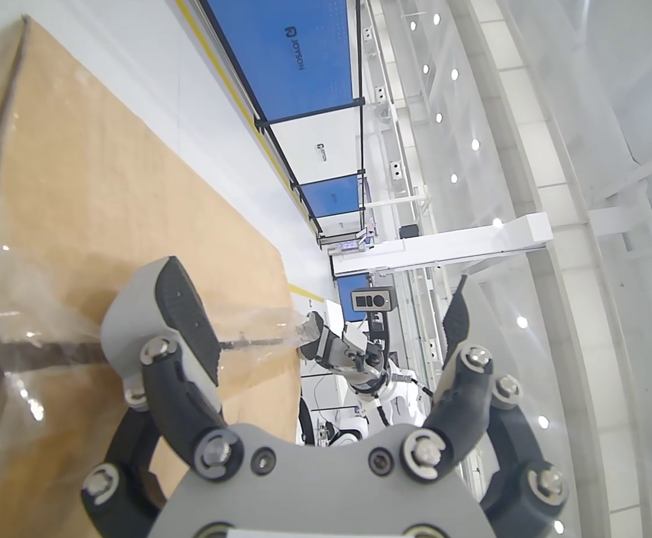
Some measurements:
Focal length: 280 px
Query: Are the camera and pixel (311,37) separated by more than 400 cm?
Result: no
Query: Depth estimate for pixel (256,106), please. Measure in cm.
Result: Pixel (256,106) sits about 270.0 cm away.
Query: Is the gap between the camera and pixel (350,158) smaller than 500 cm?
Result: yes
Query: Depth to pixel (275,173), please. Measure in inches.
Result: Around 138.9 in.
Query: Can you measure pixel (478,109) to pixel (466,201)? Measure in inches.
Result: I get 99.3 in.
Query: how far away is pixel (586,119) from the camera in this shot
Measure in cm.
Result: I'd say 573.2 cm.
